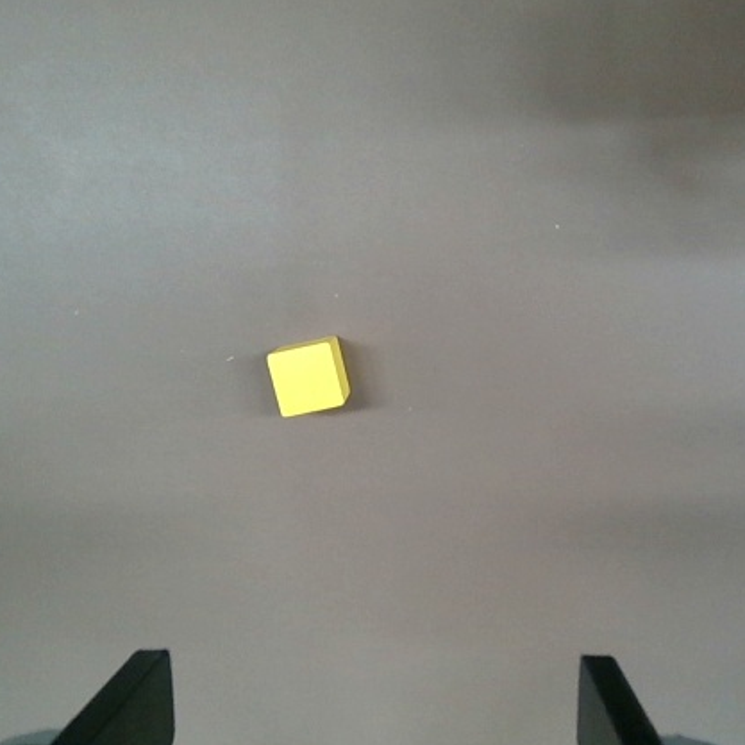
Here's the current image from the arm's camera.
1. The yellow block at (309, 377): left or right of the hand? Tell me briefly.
Left for the yellow block at (309, 377).
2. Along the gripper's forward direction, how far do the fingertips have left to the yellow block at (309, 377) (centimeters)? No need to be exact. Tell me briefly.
37 cm more.
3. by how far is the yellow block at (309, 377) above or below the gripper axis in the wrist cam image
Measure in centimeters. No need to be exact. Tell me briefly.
I'd say 5 cm up.
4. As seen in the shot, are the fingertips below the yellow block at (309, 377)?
Yes.
